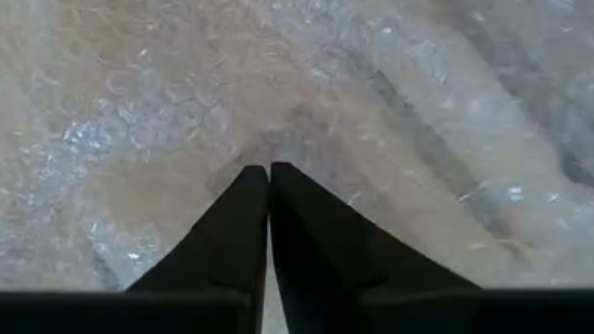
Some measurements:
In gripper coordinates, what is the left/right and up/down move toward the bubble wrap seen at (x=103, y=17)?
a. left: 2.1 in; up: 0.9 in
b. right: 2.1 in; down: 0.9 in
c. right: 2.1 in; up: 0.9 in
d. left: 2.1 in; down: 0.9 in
a

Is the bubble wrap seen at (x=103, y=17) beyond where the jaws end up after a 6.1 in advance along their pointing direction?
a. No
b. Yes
a

